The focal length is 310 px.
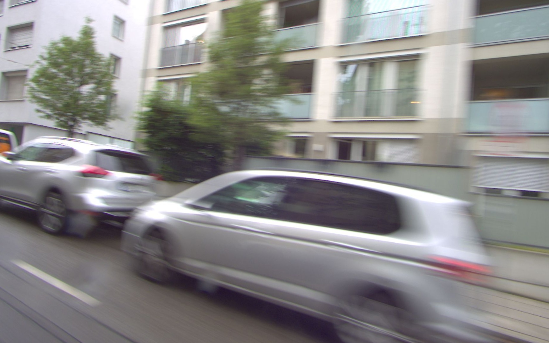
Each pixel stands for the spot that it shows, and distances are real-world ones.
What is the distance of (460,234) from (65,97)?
14.9 meters

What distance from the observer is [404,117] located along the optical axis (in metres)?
11.0

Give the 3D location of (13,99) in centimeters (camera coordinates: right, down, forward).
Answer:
(-1699, -453, 2041)

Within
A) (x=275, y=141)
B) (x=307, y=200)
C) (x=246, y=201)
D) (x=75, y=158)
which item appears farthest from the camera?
(x=275, y=141)

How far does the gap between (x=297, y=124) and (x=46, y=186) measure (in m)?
8.78

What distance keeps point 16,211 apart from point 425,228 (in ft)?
27.7

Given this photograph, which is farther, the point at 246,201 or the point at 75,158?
the point at 75,158

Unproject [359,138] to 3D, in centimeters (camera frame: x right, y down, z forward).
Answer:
(313, -118, 1158)

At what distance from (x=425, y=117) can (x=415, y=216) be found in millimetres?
8680

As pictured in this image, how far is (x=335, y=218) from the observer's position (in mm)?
3180

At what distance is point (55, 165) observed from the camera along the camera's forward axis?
601 cm

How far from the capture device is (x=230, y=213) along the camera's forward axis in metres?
3.88

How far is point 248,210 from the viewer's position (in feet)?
13.5

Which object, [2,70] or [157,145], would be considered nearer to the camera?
[157,145]

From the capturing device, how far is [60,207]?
18.0ft

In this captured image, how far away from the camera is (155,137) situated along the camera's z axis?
32.9 ft

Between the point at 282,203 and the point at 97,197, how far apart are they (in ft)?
12.0

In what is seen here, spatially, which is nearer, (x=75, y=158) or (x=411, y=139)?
(x=75, y=158)

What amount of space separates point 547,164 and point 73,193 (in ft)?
39.5

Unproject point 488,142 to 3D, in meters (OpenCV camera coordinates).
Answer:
(6.63, -0.85, 9.75)

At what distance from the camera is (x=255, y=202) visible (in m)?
5.22

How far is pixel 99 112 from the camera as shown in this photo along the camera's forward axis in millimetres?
13329

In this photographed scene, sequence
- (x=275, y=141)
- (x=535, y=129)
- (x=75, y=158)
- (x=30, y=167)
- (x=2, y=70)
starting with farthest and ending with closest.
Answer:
(x=2, y=70), (x=275, y=141), (x=535, y=129), (x=30, y=167), (x=75, y=158)
